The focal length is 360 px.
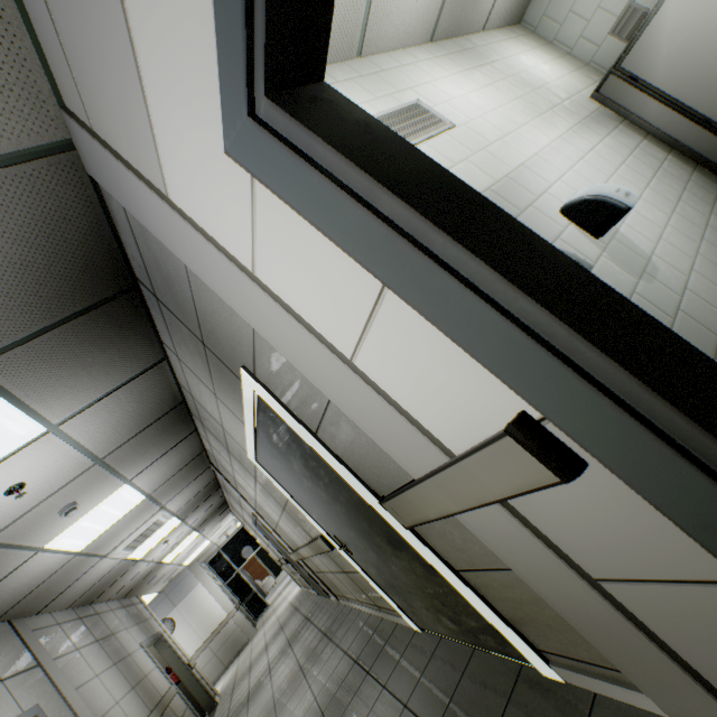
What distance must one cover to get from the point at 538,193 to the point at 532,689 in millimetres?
2735

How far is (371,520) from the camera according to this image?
2.16 metres

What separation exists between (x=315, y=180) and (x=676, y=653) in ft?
5.32

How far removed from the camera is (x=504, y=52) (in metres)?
3.54

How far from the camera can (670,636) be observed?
3.29ft

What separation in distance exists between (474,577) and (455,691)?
113 centimetres

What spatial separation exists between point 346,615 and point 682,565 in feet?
18.1

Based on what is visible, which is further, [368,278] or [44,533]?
[44,533]

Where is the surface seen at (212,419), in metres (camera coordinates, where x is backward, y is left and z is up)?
(-3.84, 1.57, -0.65)

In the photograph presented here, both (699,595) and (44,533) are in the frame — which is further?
(44,533)

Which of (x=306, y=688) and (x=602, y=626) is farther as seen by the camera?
(x=306, y=688)

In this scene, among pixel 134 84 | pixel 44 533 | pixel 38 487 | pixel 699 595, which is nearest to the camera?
pixel 699 595

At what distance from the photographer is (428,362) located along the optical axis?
990 millimetres

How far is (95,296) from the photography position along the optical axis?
7.58 feet

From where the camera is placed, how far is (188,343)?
259cm

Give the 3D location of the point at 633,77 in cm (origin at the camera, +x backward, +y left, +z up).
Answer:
(-305, -234, 239)

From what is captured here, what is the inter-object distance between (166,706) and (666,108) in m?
10.6

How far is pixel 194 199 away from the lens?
1.31 meters

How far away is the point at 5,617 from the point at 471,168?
279 inches

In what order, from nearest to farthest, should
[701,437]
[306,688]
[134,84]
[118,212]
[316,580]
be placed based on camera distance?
[701,437]
[134,84]
[118,212]
[306,688]
[316,580]

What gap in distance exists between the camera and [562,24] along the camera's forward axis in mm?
3982

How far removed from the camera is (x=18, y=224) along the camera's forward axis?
1715 millimetres

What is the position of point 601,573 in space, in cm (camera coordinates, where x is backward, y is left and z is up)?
(-104, -70, -62)
